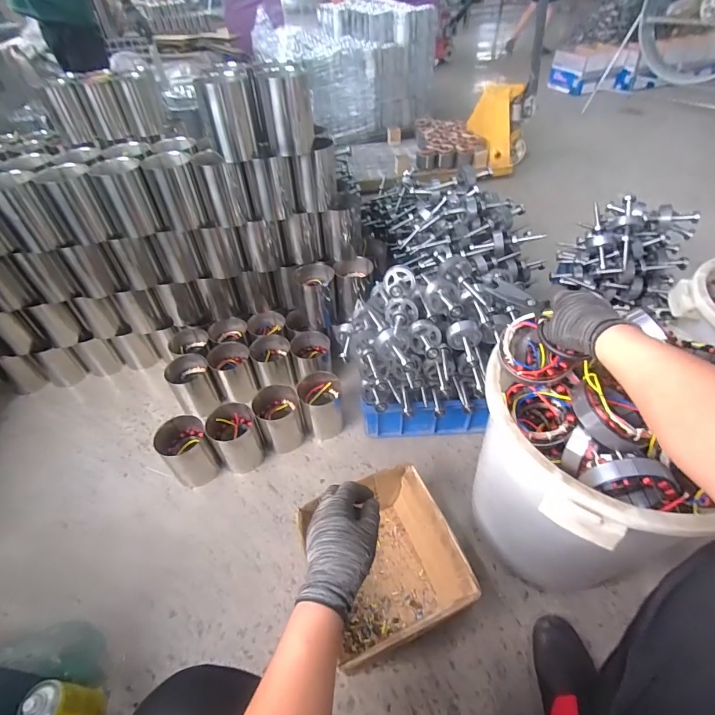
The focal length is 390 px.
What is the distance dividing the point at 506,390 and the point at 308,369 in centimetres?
65.3

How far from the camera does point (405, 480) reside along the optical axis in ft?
2.978

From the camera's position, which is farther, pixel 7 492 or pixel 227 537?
pixel 7 492

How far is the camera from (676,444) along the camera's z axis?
37.2 cm

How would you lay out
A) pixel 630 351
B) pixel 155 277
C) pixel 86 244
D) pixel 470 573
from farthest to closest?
1. pixel 155 277
2. pixel 86 244
3. pixel 470 573
4. pixel 630 351

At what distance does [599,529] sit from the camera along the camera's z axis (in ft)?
1.618

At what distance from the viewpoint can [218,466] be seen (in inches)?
41.20

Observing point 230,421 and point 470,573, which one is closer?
point 470,573

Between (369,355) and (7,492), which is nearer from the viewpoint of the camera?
(369,355)

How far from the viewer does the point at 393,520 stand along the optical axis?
93.1 cm

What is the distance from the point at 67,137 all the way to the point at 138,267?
37.6cm

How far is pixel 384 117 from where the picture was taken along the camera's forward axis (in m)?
2.542

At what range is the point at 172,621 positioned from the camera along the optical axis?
2.678ft

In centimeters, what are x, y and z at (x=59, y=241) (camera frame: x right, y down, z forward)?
(-75.9, -29.6, 100.0)

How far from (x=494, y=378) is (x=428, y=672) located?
23.07 inches

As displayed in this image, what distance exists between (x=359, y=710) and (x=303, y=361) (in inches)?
31.47

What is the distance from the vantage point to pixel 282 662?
0.377 m

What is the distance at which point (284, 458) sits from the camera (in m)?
1.079

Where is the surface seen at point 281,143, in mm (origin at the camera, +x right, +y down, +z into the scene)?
(-185, -518, 949)

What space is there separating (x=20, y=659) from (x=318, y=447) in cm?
72.5

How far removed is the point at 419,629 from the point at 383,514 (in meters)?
0.271

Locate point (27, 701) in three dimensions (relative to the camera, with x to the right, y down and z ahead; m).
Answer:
(-0.501, 0.522, 0.596)

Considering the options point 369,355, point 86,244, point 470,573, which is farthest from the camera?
point 86,244
